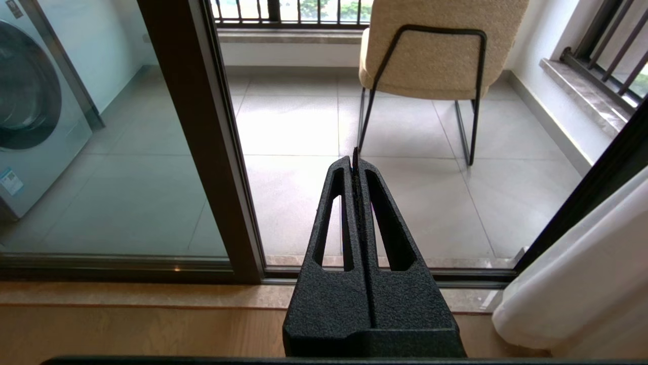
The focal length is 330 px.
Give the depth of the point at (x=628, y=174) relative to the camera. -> 2.4 ft
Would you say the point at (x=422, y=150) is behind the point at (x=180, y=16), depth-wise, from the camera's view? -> Yes
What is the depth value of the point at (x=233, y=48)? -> 7.0 ft
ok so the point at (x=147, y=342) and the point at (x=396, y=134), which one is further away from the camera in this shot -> The point at (x=396, y=134)
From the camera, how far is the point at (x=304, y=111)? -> 6.5 ft
